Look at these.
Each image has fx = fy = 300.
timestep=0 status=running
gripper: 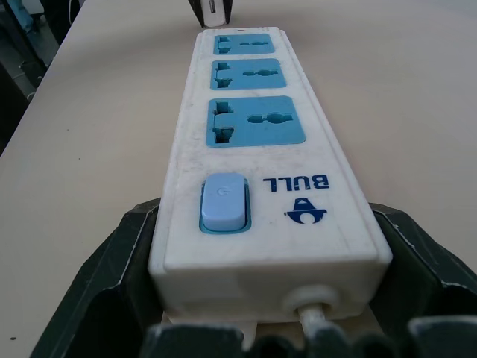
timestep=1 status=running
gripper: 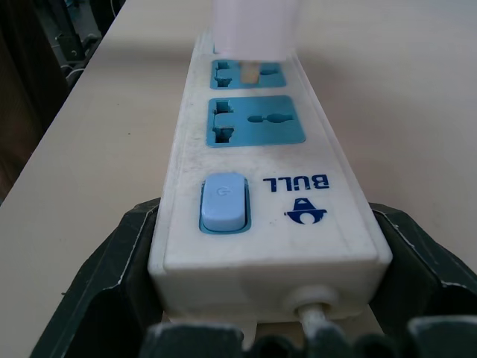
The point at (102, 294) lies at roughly 0.056 m from the camera.
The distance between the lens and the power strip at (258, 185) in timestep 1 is 0.079 m.
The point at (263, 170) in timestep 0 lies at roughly 0.084 m from the camera.
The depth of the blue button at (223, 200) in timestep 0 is 0.072 m.
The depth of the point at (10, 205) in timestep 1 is 0.132 m.
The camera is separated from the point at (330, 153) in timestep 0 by 0.089 m.
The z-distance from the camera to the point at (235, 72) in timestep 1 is 0.134 m.
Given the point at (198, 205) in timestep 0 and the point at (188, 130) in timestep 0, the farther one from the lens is the point at (188, 130) in timestep 0.
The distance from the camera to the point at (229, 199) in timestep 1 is 0.073 m.
